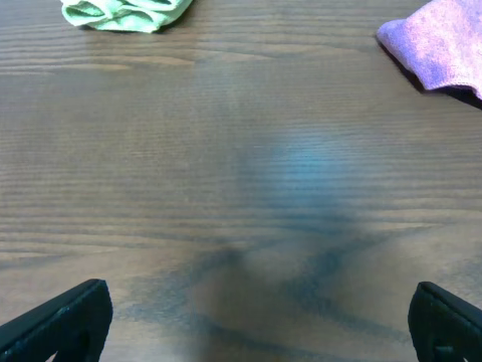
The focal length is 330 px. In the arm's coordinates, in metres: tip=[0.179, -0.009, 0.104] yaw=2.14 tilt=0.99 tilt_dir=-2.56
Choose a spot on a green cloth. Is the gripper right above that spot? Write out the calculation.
Green cloth: pixel (126, 15)
Spot straight below the gripper: (258, 335)
Error right in the image ≈ -0.130 m
Error up in the image ≈ 0.281 m
Image right, in the arm's axes = (cos(yaw), sin(yaw)) = (cos(2.14), sin(2.14)) = (-0.539, 0.842)
Image up, in the arm's axes = (-sin(yaw), cos(yaw)) = (-0.842, -0.539)
Move = error right · image right + error up · image up = -0.130 · (-0.539, 0.842) + 0.281 · (-0.842, -0.539) = (-0.167, -0.261) m
Target = tip + move = (0.179, -0.009) + (-0.167, -0.261) = (0.012, -0.270) m
Distance to move = √((-0.167)² + (-0.261)²) = 0.310 m
Lined up (within 0.02 m)? 0.310 ≥ 0.02, so no
